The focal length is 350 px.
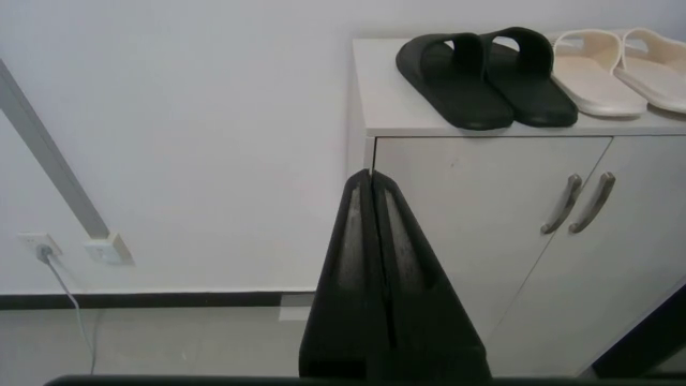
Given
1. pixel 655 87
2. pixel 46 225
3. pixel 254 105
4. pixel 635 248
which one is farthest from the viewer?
pixel 46 225

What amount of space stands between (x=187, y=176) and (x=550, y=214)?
58.5cm

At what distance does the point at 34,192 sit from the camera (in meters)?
0.66

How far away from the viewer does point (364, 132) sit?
0.31 meters

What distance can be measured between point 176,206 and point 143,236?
0.421 feet

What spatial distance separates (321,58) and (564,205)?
0.38 meters

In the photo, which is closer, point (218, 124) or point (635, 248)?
point (635, 248)

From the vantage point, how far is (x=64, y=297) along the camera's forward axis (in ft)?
2.85

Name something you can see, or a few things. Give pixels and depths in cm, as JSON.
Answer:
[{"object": "black slippers", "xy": [488, 78], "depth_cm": 36.1}, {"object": "cabinet", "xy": [483, 214], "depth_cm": 38.2}]

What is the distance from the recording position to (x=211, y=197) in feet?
2.24

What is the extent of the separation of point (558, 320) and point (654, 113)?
357mm

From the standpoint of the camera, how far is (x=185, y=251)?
2.572ft

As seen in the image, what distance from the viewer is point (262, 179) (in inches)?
25.99

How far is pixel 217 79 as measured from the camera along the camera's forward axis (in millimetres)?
534

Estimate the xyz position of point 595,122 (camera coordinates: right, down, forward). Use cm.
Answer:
(24.4, -7.1, 32.6)

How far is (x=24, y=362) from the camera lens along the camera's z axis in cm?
81.1

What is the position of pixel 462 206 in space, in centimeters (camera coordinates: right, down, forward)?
(13.1, 1.0, 37.0)

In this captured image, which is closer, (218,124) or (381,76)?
(381,76)
